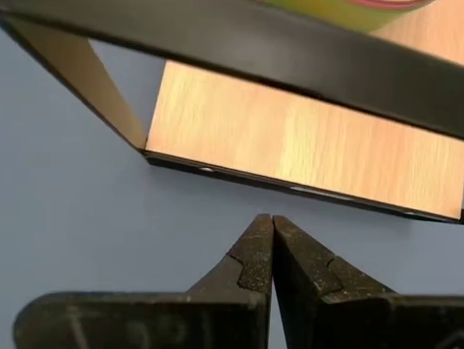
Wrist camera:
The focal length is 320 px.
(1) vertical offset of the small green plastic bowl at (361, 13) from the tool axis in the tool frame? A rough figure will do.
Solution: 3in up
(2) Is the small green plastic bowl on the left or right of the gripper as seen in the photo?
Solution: Right
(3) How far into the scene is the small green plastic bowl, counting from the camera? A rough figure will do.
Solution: About 6in
